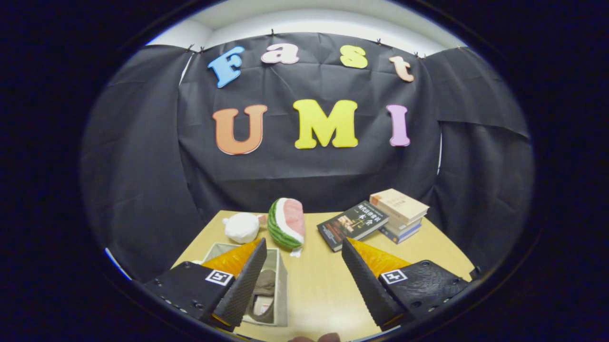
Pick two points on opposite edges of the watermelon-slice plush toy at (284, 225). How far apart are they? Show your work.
Physical size ~ 14.1 cm
Endpoints: (266, 223), (305, 229)
Size in pixels = sqrt((305 - 266)**2 + (229 - 223)**2) = 39 px
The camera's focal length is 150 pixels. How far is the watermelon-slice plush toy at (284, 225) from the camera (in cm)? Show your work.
Depth = focal length * physical size / size in pixels = 150 * 14.1 / 39 = 54.2 cm
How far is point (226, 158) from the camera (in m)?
0.795
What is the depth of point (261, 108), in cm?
75.8
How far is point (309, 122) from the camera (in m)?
0.782
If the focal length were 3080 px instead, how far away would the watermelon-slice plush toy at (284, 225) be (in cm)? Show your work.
Depth = focal length * physical size / size in pixels = 3080 * 14.1 / 39 = 1113.5 cm
